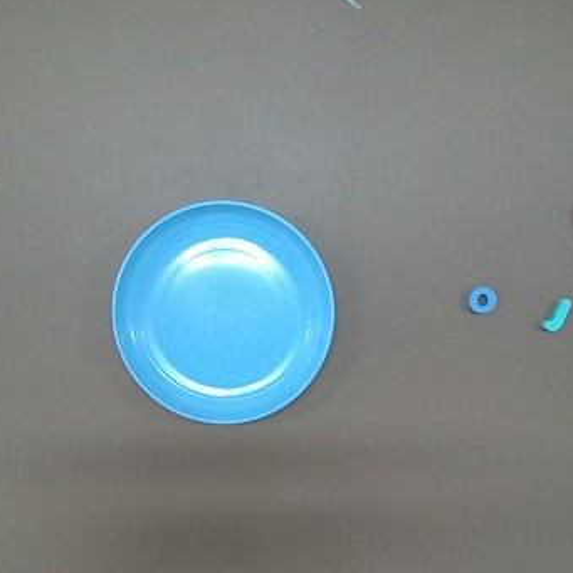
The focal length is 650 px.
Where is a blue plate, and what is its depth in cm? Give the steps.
Position in the image: (226, 304)
Endpoints: (113, 312), (333, 312)
Apparent span = 333 − 113 = 220 px
Actual span ≈ 19.5 cm
Distance from the camera = focal length × actual span ÷ apparent span = 650 × 19.5 ÷ 220 = 57.6 cm
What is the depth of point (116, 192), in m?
0.583
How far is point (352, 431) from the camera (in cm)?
61.6
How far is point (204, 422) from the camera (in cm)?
61.3
